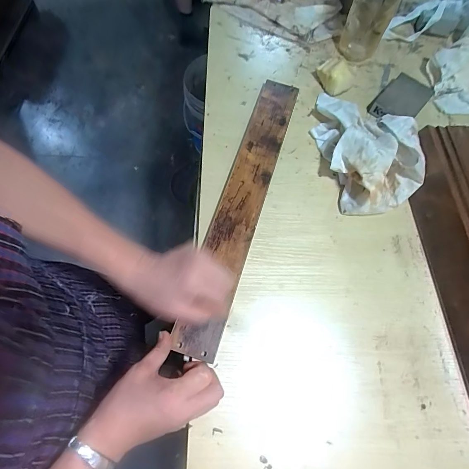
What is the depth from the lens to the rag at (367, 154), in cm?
48.6
